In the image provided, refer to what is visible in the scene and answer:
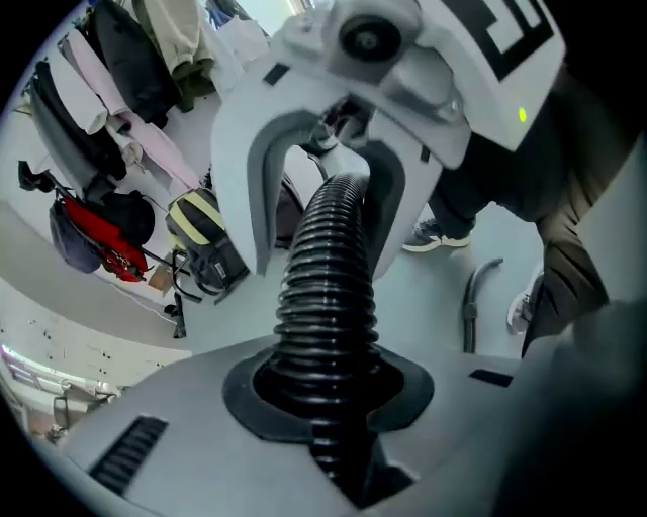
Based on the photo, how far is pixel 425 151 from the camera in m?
0.07

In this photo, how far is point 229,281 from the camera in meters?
0.62

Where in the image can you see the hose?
[324, 265]

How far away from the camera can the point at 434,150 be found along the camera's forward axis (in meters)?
0.07

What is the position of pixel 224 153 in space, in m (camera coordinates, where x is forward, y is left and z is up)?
(0.066, 0.055, 0.057)

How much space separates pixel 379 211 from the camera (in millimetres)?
103

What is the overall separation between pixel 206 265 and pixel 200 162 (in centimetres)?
69.6

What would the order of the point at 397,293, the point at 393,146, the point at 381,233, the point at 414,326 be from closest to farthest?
the point at 393,146
the point at 381,233
the point at 414,326
the point at 397,293

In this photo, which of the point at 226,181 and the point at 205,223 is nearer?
the point at 226,181

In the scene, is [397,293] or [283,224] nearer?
[397,293]

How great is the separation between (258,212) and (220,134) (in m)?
0.05

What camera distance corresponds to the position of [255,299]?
610 mm

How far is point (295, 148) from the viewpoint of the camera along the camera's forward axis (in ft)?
2.00

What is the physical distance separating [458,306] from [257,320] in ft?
2.42

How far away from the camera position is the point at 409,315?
1.408ft

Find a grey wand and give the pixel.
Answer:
[471,303]

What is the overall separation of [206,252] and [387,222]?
640mm

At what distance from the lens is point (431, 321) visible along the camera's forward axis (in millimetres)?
399

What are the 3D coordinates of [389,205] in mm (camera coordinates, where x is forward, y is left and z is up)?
(97, -45, 35)
